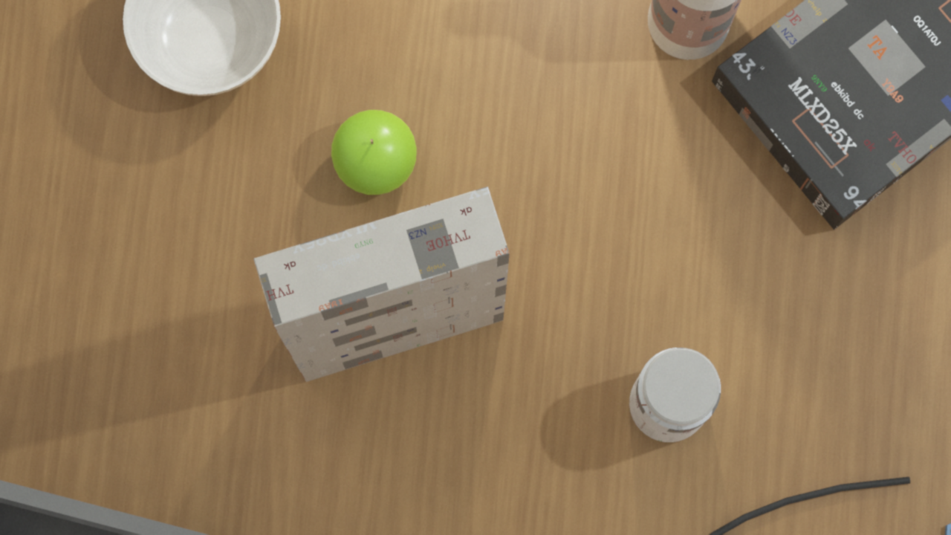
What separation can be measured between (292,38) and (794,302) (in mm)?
519

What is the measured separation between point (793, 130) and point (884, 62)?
10.5cm

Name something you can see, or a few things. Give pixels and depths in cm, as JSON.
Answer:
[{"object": "jar", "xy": [674, 394], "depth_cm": 179.5}]

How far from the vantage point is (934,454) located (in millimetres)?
1914

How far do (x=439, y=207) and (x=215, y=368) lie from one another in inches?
15.32

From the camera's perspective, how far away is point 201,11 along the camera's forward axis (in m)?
1.98

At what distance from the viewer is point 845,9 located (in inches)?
76.20

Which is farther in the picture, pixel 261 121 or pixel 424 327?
pixel 261 121

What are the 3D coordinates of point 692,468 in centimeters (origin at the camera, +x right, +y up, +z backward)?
(19.3, -17.9, -191.1)

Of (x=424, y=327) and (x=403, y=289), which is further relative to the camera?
(x=424, y=327)

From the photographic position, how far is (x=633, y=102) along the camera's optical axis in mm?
1972

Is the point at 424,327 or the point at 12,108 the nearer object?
the point at 424,327

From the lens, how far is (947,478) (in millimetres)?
1910

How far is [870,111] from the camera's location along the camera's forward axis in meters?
1.92

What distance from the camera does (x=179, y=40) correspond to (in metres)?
1.98

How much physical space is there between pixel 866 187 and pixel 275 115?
53.8 centimetres

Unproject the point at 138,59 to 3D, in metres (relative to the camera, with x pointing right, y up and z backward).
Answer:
(-0.301, 0.185, -1.920)

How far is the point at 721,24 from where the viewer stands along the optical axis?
188.7 cm
